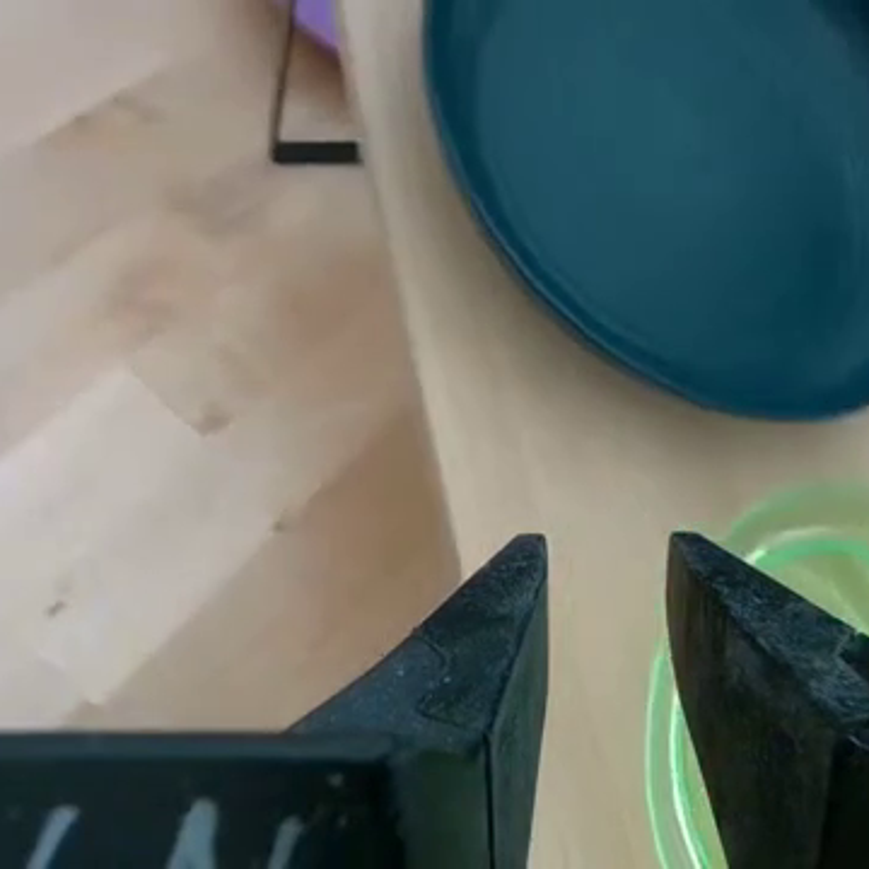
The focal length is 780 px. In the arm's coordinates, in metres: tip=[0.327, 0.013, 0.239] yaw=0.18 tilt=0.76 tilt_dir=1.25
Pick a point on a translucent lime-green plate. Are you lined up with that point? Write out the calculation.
Translucent lime-green plate: pixel (846, 541)
Going straight down, the gripper lands at: (323, 649)
Offset right in the picture: about 0.144 m
Offset up in the picture: about 0.031 m
Picture right, in the arm's axes = (cos(yaw), sin(yaw)) = (cos(0.18), sin(0.18)) = (0.984, 0.179)
Picture up, in the arm's axes = (-sin(yaw), cos(yaw)) = (-0.179, 0.984)
Move = offset right * picture right + offset up * picture up = 0.144 * (0.984, 0.179) + 0.031 * (-0.179, 0.984) = (0.136, 0.056) m
New position = tip + move = (0.327, 0.013) + (0.136, 0.056) = (0.463, 0.069) m
Distance to move = sqrt(0.136^2 + 0.056^2) = 0.147 m
Lined up (within 0.02 m)? 0.147 >= 0.02, so no
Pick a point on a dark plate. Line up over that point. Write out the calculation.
Dark plate: pixel (701, 143)
Going straight down, the gripper lands at: (323, 649)
Offset right in the picture: about 0.081 m
Offset up in the picture: about 0.154 m
Picture right, in the arm's axes = (cos(yaw), sin(yaw)) = (cos(0.18), sin(0.18)) = (0.984, 0.179)
Picture up, in the arm's axes = (-sin(yaw), cos(yaw)) = (-0.179, 0.984)
Move = offset right * picture right + offset up * picture up = 0.081 * (0.984, 0.179) + 0.154 * (-0.179, 0.984) = (0.052, 0.166) m
New position = tip + move = (0.327, 0.013) + (0.052, 0.166) = (0.379, 0.179) m
Distance to move = sqrt(0.052^2 + 0.166^2) = 0.174 m
Lined up before moving (within 0.02 m)? 0.174 >= 0.02, so no
